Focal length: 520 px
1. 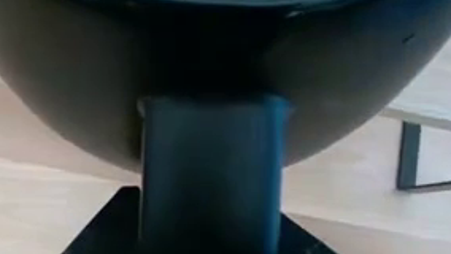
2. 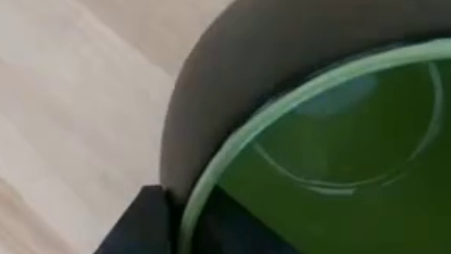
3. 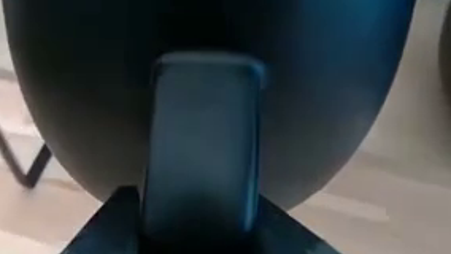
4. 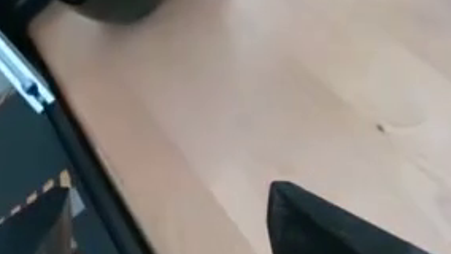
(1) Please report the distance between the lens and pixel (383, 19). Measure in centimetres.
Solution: 33.3 cm
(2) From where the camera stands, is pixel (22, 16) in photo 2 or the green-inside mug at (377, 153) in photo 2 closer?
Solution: the green-inside mug at (377, 153) in photo 2
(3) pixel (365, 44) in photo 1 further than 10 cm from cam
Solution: nope
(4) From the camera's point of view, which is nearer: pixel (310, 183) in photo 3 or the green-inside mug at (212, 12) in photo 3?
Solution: the green-inside mug at (212, 12) in photo 3
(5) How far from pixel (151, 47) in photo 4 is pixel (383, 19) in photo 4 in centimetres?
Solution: 16.2 cm
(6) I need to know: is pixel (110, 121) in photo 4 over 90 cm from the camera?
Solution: nope
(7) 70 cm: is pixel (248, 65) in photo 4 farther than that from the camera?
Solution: nope
